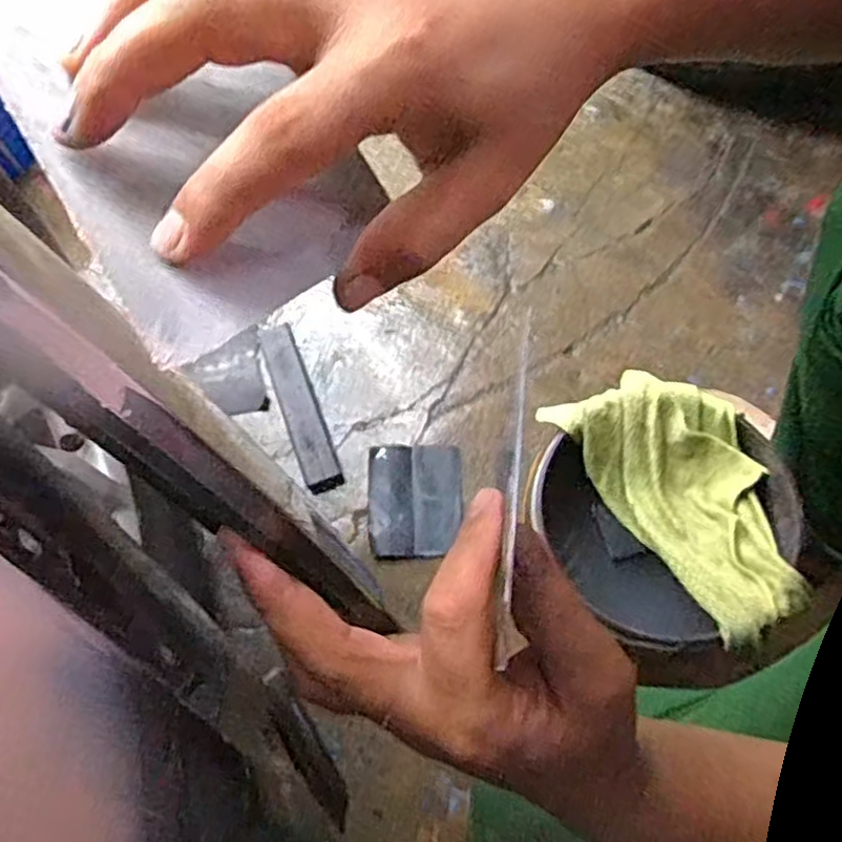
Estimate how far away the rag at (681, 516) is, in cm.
66.3
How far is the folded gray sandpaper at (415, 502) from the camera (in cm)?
89.4
